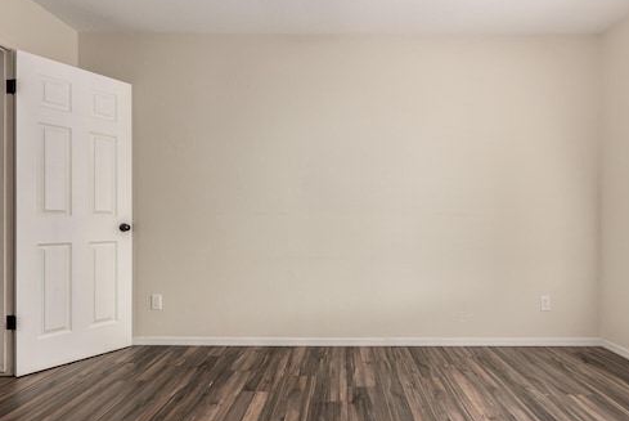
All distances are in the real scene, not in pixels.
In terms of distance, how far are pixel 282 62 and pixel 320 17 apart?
524mm

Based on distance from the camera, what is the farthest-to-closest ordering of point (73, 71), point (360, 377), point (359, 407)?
point (73, 71) → point (360, 377) → point (359, 407)

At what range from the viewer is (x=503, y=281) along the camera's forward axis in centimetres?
344

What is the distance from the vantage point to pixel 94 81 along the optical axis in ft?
11.1

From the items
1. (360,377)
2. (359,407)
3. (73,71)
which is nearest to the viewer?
(359,407)

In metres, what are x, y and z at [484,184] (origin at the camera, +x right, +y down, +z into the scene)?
(1.47, -0.22, 3.46)

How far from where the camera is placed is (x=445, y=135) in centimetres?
348

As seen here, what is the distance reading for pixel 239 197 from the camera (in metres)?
3.60

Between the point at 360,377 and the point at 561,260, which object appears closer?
the point at 360,377

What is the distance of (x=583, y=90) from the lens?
342cm

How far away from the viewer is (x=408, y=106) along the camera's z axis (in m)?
3.51

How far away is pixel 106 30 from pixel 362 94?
7.45ft

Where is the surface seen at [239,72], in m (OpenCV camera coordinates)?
(-0.64, -1.19, 3.63)

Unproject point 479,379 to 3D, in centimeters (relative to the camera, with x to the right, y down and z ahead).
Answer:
(112, 114, 270)

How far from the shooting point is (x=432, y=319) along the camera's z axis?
11.4ft

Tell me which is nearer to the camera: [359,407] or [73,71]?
[359,407]

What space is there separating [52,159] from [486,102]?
136 inches

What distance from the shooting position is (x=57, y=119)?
3153 millimetres

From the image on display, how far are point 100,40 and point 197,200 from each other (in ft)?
5.33

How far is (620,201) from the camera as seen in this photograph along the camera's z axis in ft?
10.4

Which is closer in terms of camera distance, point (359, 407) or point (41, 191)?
point (359, 407)

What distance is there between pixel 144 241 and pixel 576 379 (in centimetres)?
350

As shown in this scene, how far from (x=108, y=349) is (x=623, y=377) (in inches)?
151
